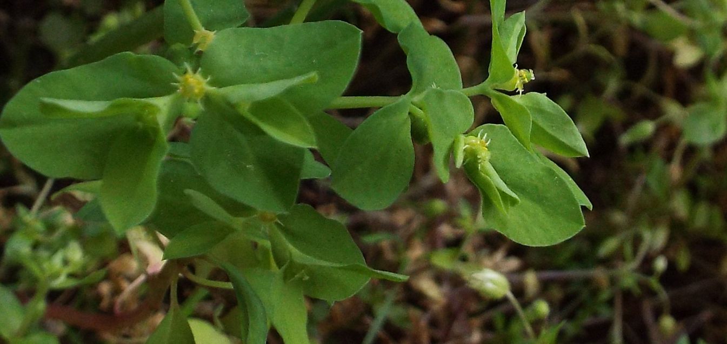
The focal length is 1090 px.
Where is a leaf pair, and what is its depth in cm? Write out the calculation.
Pixel: (395, 125)
Edges: (358, 206), (449, 51)
Apparent size = √((449 - 358)² + (206 - 51)²) = 180 px
Actual size ≈ 1.4 cm
Depth = focal length · actual size / apparent size = 1090 · 1.4 / 180 = 8.5 cm
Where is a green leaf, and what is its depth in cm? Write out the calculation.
Pixel: (287, 59)
Edges: (202, 57), (357, 60)
Apparent size = √((357 - 202)² + (60 - 57)²) = 155 px
Actual size ≈ 1.2 cm
Depth = focal length · actual size / apparent size = 1090 · 1.2 / 155 = 8.4 cm
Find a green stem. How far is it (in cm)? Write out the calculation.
Pixel: (392, 99)
Edges: (328, 105), (491, 88)
Apparent size = √((491 - 328)² + (105 - 88)²) = 164 px
Actual size ≈ 1.3 cm
Depth = focal length · actual size / apparent size = 1090 · 1.3 / 164 = 8.6 cm
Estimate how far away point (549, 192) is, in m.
0.09
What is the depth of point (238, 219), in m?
0.09
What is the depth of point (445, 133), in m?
0.09
